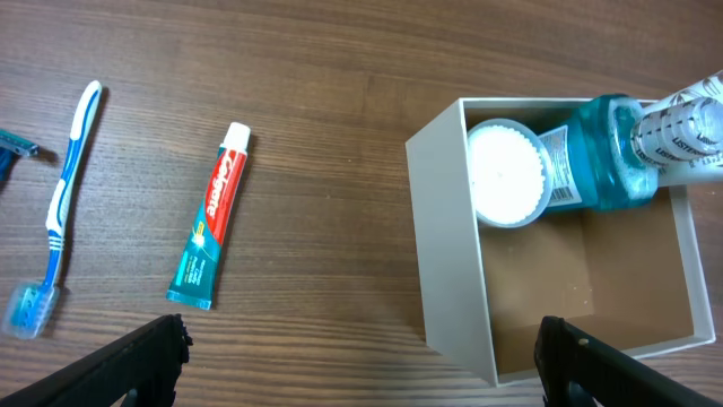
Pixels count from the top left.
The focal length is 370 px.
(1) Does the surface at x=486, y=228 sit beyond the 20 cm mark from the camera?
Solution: yes
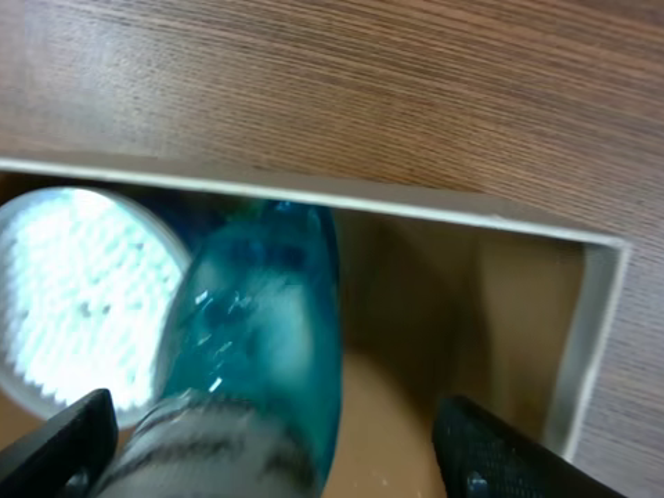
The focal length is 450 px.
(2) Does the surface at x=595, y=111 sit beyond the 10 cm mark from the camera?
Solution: yes
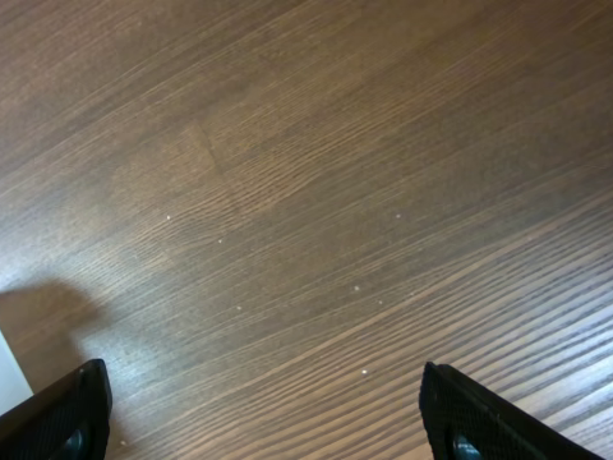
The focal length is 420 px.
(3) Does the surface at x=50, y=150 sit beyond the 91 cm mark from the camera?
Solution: no
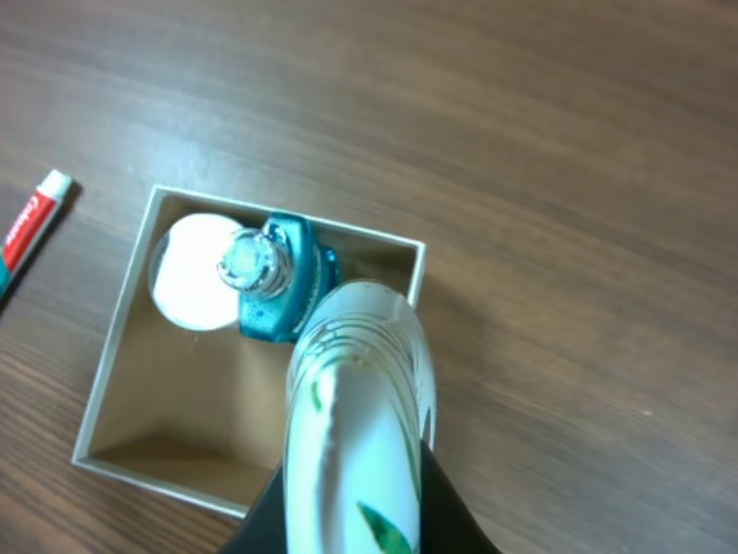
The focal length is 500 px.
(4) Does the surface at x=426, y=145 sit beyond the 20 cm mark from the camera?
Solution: yes
